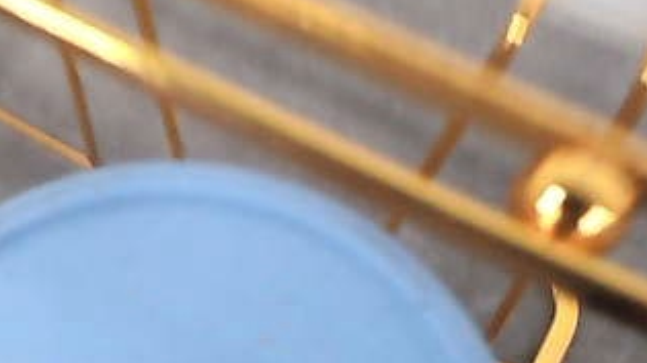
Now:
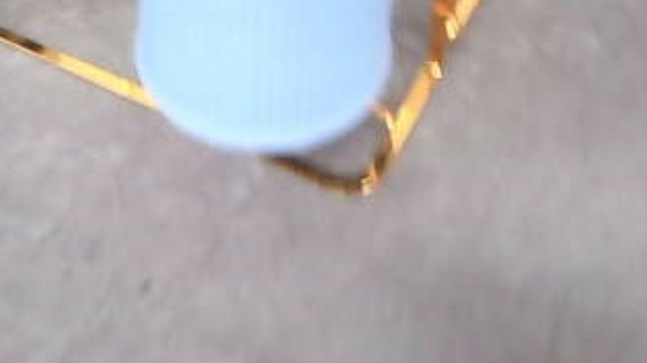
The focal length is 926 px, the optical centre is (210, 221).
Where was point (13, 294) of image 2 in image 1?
out of view
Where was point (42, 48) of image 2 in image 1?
out of view
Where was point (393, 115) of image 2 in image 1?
out of view
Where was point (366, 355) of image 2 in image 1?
out of view
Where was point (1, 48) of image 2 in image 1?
out of view
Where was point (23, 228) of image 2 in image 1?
out of view
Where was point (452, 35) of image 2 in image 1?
out of view
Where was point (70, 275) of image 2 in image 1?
out of view
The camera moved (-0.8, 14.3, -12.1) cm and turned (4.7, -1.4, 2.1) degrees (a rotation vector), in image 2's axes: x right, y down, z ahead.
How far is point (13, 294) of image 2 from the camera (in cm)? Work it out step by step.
In image 1: out of view, so can't triangulate
Depth ≈ 31.7 cm
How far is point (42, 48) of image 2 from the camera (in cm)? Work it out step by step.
In image 1: out of view, so can't triangulate
Depth ≈ 36.2 cm
